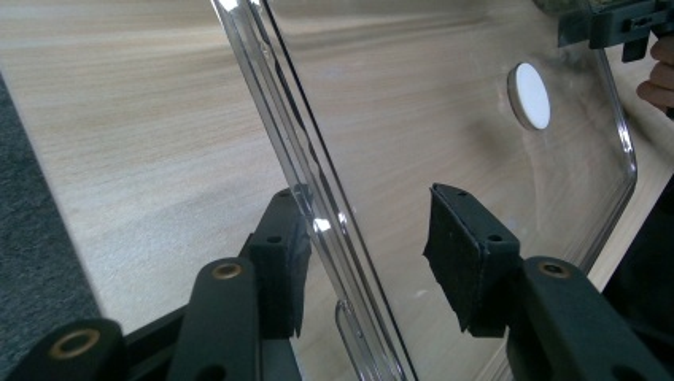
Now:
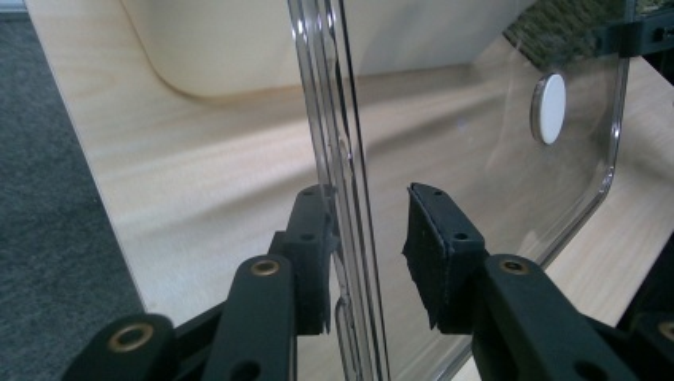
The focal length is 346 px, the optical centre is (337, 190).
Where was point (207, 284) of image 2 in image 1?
[152, 191]
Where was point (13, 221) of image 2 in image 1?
out of view
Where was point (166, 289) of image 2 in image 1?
[94, 192]
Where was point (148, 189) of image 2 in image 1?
[73, 68]
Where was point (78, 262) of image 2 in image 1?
[34, 215]
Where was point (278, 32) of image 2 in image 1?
out of view
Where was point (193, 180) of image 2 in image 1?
[137, 65]
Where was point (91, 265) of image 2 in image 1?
[49, 218]
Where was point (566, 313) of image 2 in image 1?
on the gripper
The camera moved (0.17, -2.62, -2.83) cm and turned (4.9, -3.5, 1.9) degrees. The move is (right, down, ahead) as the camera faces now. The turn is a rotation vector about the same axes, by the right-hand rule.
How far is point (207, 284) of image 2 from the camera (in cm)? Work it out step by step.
Same point in image 1: (152, 191)
Lens distortion: small
Without the rotation = (152, 191) rotated by (-4.9, 3.5, -1.9) degrees = (178, 226)
Parallax in y = 226 - 284 = -58 px
Pixels from centre = 226 - 190 = 36 px
Depth = (focal length · move down - pixels from centre · move ahead) / parallax = (346 · (-2.62) - 36 · (-2.83)) / (-58) = (-906.52 - (-101.88)) / (-58) = -804.64 / (-58) = 13.9 cm
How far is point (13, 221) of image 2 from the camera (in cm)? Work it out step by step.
Same point in image 1: out of view, so can't triangulate
Estimated depth ≈ 67.2 cm
